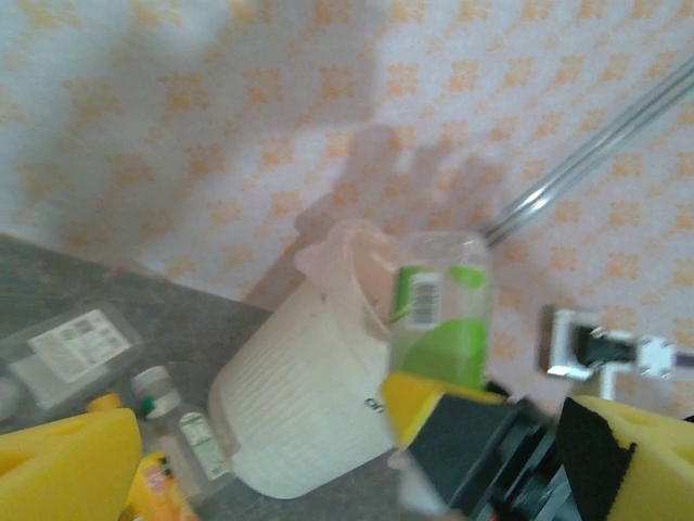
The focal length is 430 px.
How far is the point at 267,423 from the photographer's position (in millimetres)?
516

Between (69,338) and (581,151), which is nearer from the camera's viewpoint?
(69,338)

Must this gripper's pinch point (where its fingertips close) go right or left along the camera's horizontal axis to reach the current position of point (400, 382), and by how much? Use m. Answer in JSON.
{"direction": "right", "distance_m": 0.032}

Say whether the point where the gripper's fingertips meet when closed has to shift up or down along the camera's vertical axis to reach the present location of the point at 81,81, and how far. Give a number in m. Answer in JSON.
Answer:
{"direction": "up", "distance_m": 0.225}

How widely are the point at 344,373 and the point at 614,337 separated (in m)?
0.287

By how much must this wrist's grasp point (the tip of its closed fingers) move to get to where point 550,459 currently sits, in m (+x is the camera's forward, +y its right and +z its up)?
(0.113, 0.101, -0.062)

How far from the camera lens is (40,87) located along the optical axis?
0.438m

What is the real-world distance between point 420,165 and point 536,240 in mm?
300

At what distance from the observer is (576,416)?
85mm

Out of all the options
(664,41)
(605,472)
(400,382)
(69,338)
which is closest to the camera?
(605,472)

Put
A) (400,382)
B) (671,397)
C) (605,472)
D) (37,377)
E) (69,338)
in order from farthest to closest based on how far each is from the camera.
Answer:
(671,397)
(69,338)
(37,377)
(400,382)
(605,472)

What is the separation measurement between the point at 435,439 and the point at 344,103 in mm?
471

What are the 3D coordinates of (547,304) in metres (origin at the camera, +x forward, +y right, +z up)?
(0.774, 0.374, -0.078)

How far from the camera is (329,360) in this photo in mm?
465

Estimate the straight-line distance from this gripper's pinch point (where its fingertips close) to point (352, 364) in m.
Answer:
0.367

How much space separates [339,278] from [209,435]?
23.8 cm

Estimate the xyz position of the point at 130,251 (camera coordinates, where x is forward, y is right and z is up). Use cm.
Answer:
(62.3, -31.0, 1.5)

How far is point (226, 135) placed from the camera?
0.547 metres

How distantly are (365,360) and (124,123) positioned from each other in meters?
0.387

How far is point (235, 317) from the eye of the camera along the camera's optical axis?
750 millimetres

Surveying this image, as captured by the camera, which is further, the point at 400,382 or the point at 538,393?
the point at 538,393

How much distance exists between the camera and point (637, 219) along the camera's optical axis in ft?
2.333

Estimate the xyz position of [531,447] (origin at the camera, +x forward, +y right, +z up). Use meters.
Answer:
(0.206, 0.093, -0.091)

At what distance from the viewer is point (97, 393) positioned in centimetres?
48.5

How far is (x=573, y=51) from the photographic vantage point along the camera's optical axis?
63.9 cm

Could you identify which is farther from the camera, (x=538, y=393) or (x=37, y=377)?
(x=538, y=393)

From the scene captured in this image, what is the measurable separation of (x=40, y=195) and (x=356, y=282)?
1.328 ft
